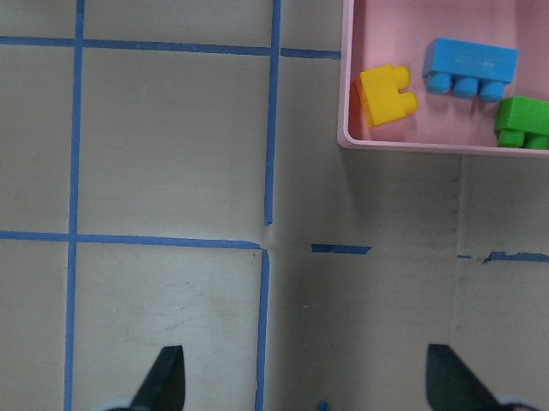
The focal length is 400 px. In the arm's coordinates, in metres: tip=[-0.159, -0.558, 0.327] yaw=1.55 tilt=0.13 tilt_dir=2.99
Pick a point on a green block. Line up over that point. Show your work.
Green block: at (523, 116)
Spot straight below the gripper: (285, 256)
Offset right in the picture ≈ 0.277 m
Offset up in the picture ≈ 0.159 m
Picture right, in the arm's axes = (cos(yaw), sin(yaw)) = (cos(1.55), sin(1.55)) = (0.021, 1.000)
Picture up, in the arm's axes = (-sin(yaw), cos(yaw)) = (-1.000, 0.021)
Move = offset right · picture right + offset up · picture up = 0.277 · (0.021, 1.000) + 0.159 · (-1.000, 0.021) = (-0.153, 0.280) m
New position = tip + move = (-0.159, -0.558) + (-0.153, 0.280) = (-0.312, -0.278) m
Length of the move = √((-0.153)² + 0.280²) = 0.319 m
Lined up before the move (within 0.02 m)? 0.319 ≥ 0.02, so no
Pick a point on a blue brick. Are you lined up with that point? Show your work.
Blue brick: at (477, 68)
Spot straight below the gripper: (285, 256)
Offset right in the picture ≈ 0.223 m
Offset up in the picture ≈ 0.213 m
Picture right, in the arm's axes = (cos(yaw), sin(yaw)) = (cos(1.55), sin(1.55)) = (0.021, 1.000)
Picture up, in the arm's axes = (-sin(yaw), cos(yaw)) = (-1.000, 0.021)
Move = offset right · picture right + offset up · picture up = 0.223 · (0.021, 1.000) + 0.213 · (-1.000, 0.021) = (-0.208, 0.227) m
New position = tip + move = (-0.159, -0.558) + (-0.208, 0.227) = (-0.367, -0.331) m
Length of the move = √((-0.208)² + 0.227²) = 0.308 m
Lined up (within 0.02 m)? 0.308 ≥ 0.02, so no
